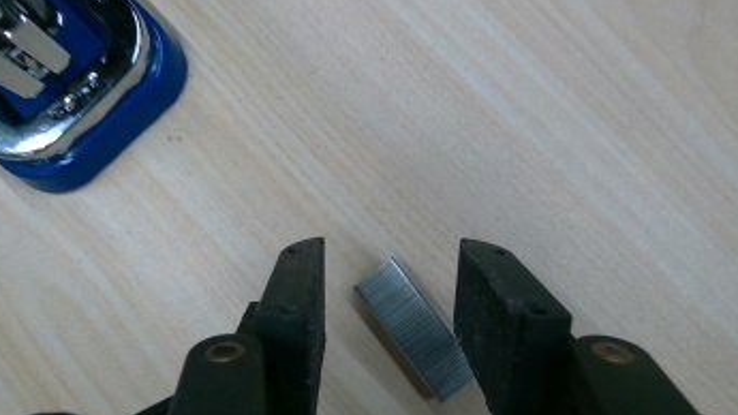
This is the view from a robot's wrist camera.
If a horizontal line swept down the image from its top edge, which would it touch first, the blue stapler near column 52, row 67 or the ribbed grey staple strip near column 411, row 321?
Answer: the blue stapler
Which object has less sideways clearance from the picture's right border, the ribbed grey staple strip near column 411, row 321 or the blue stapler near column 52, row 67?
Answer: the ribbed grey staple strip
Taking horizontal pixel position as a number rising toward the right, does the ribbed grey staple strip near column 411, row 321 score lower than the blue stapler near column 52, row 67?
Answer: no
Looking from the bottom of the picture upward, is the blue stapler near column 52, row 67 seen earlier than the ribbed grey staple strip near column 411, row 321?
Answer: no
